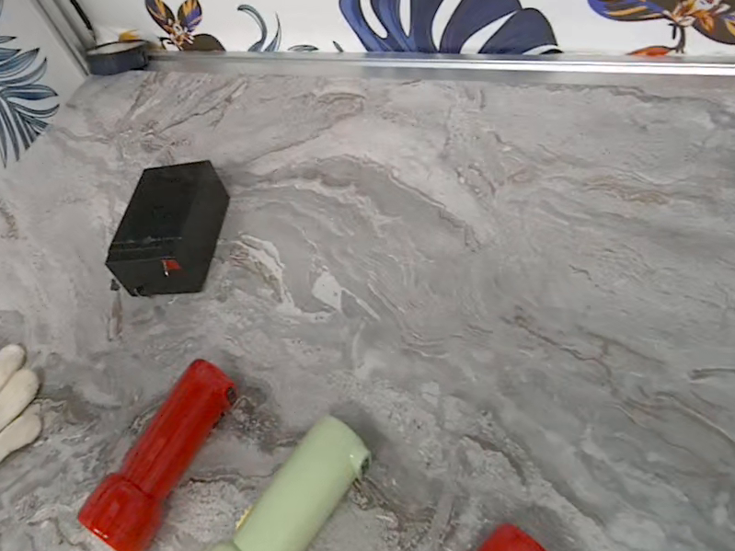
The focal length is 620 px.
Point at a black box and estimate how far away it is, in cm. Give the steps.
Position in the image: (163, 246)
Edges: (148, 294), (186, 162)
Span in the image = sqrt((186 - 148)^2 + (294 - 162)^2) = 137 px
Real span ≈ 11.0 cm
Depth = focal length * real span / span in the image = 620 * 11.0 / 137 = 49.8 cm
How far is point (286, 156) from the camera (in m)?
0.57
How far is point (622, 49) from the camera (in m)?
0.51
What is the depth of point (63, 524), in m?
0.43
